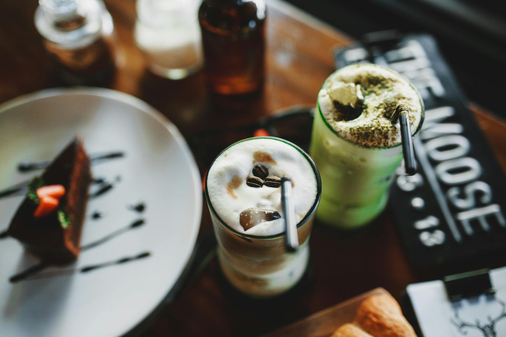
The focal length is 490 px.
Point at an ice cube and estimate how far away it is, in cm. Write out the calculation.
Location: (256, 217)
Edge pixels: (239, 219), (278, 213)
Size in the image = sqrt((278 - 239)**2 + (219 - 213)**2) = 39 px
True size ~ 2.5 cm
Depth = focal length * true size / size in the image = 490 * 2.5 / 39 = 31.4 cm
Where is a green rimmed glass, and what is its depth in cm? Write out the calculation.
Location: (353, 172)
Edge pixels: (348, 228), (374, 64)
Size in the image = sqrt((374 - 348)**2 + (228 - 64)**2) = 166 px
True size ~ 12.3 cm
Depth = focal length * true size / size in the image = 490 * 12.3 / 166 = 36.3 cm
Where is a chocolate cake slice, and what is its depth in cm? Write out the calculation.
Location: (68, 214)
Edge pixels: (40, 258), (82, 141)
Size in the image = sqrt((82 - 40)**2 + (258 - 141)**2) = 124 px
True size ~ 10.9 cm
Depth = focal length * true size / size in the image = 490 * 10.9 / 124 = 43.1 cm
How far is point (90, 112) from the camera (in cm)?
47.8
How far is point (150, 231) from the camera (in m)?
0.422
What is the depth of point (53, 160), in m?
0.464
